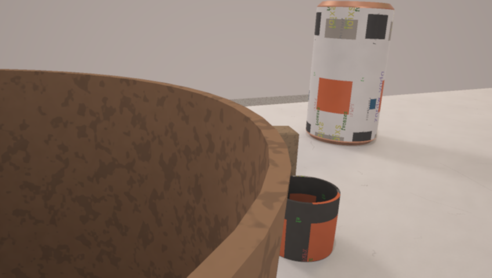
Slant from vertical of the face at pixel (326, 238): 2 degrees
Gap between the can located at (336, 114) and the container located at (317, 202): 0.158 meters
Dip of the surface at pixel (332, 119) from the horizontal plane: 90 degrees
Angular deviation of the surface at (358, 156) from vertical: 90 degrees
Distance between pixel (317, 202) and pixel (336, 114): 0.189 meters
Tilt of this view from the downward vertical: 73 degrees
